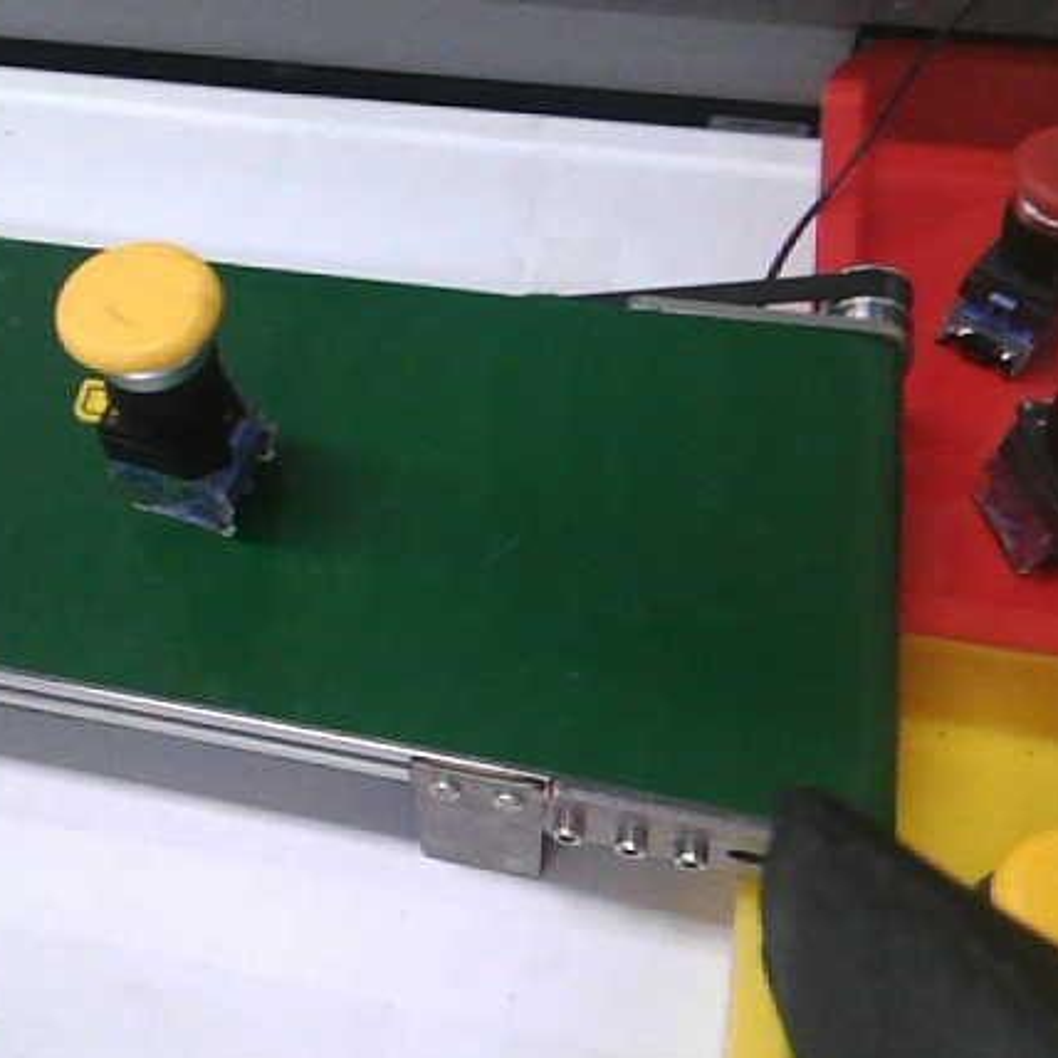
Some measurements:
Input: is the yellow cap at (x=139, y=310) thinner than 50 millimeters across
Output: yes
Input: Estimate the distance that separates the yellow tray at (x=1017, y=742) and the yellow cap at (x=139, y=310). Use mm. Just the number.
Output: 271
